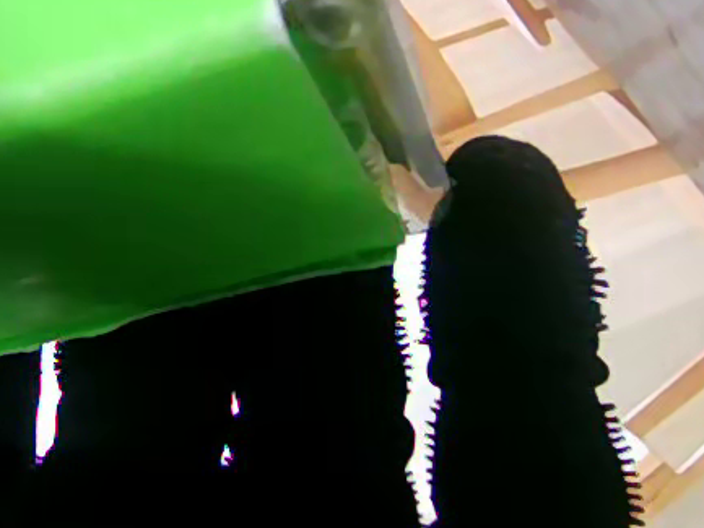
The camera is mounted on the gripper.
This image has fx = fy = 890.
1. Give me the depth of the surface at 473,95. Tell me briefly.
Its depth is about 52cm.
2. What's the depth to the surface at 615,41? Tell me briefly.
It's 48cm away.
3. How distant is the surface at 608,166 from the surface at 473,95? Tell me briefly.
roughly 8cm
